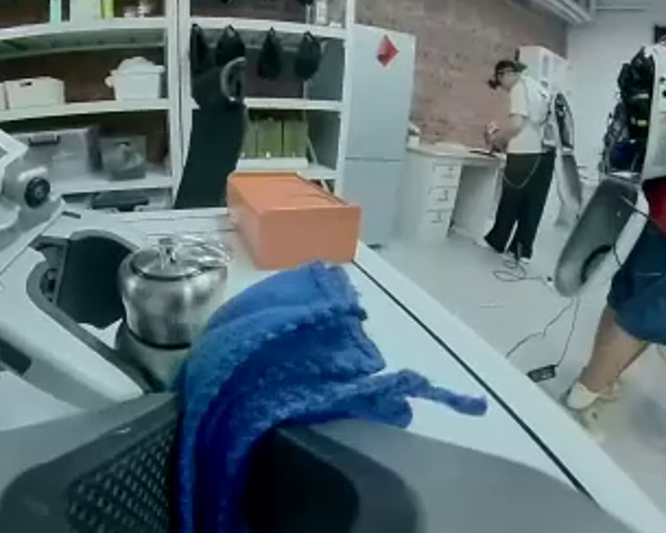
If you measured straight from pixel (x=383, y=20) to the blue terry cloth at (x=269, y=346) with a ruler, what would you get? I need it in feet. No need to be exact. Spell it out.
eleven feet
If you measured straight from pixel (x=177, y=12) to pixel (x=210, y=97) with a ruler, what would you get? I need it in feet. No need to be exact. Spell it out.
three feet
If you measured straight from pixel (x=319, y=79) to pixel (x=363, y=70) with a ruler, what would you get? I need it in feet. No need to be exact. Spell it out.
one foot
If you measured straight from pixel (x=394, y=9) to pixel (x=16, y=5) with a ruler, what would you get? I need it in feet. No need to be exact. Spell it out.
ten feet
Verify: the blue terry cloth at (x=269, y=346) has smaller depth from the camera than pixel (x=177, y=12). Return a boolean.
true
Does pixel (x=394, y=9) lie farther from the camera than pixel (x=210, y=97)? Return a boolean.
true
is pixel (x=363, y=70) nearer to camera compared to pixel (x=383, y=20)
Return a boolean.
true
